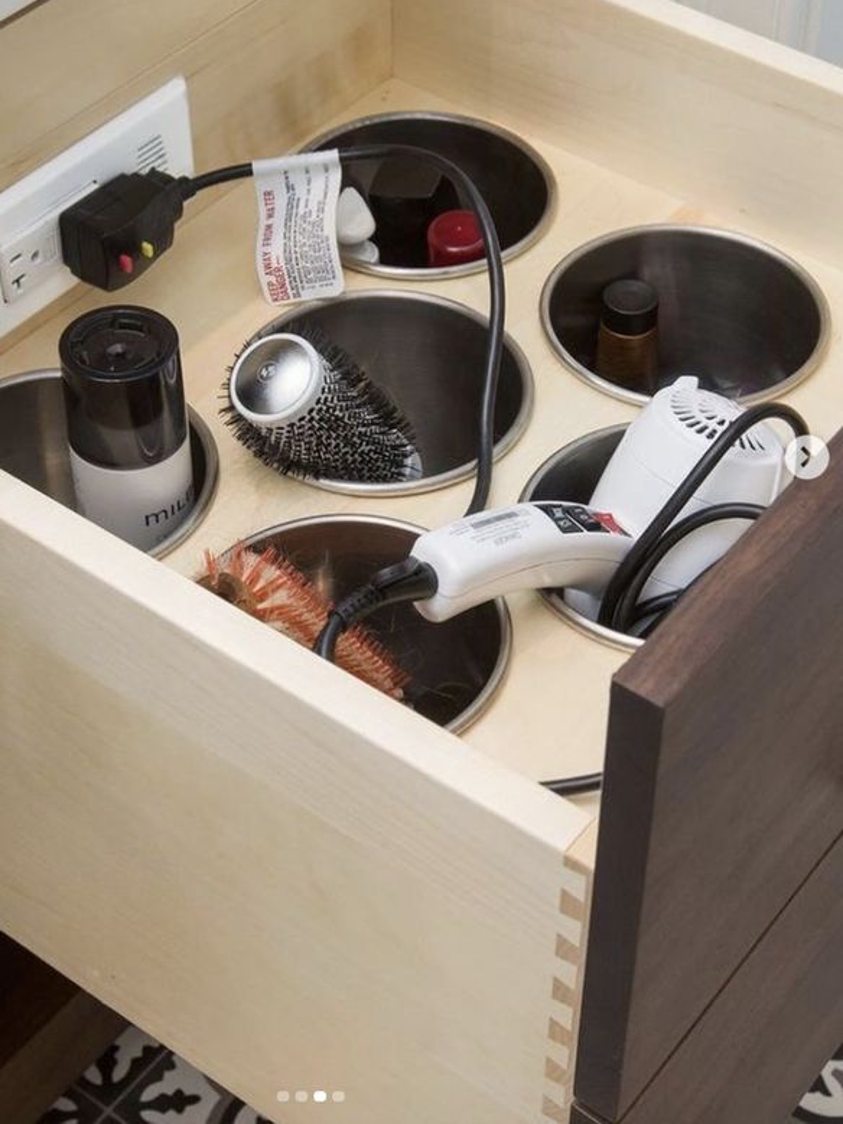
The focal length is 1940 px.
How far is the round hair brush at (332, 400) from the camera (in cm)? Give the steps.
Opposite edges: (253, 338), (397, 482)
Physical size parallel to the image plane ~ 10.0 cm
Size in pixels = sqrt((397 - 253)**2 + (482 - 338)**2) = 204 px
Distance from the camera = focal length * physical size / size in pixels = 1940 * 10.0 / 204 = 95.1 cm
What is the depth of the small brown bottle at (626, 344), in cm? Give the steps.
Opposite edges: (628, 279), (628, 391)
Physical size parallel to the image plane ~ 6.2 cm
Size in pixels = 391 - 279 = 112 px
Distance from the camera = focal length * physical size / size in pixels = 1940 * 6.2 / 112 = 107.4 cm
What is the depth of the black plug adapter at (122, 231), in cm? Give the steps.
Opposite edges: (59, 218), (180, 218)
Physical size parallel to the image plane ~ 6.3 cm
Size in pixels = 180 - 59 = 121 px
Distance from the camera = focal length * physical size / size in pixels = 1940 * 6.3 / 121 = 101.0 cm
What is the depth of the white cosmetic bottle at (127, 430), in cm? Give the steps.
Opposite edges: (123, 305), (147, 553)
Physical size parallel to the image plane ~ 11.8 cm
Size in pixels = sqrt((147 - 123)**2 + (553 - 305)**2) = 249 px
Distance from the camera = focal length * physical size / size in pixels = 1940 * 11.8 / 249 = 91.9 cm
